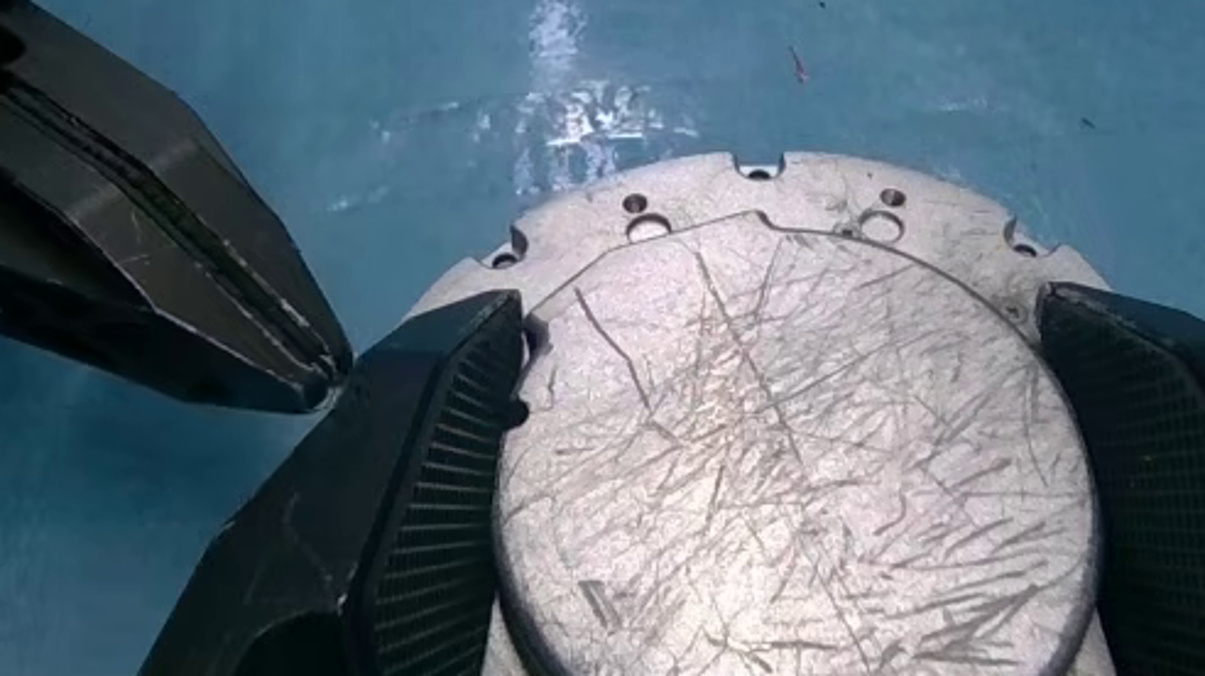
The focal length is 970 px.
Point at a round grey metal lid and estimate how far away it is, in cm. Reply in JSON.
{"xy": [797, 500], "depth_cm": 8.6}
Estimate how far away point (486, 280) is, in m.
0.11
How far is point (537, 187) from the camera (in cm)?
18.8
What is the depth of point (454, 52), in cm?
21.1
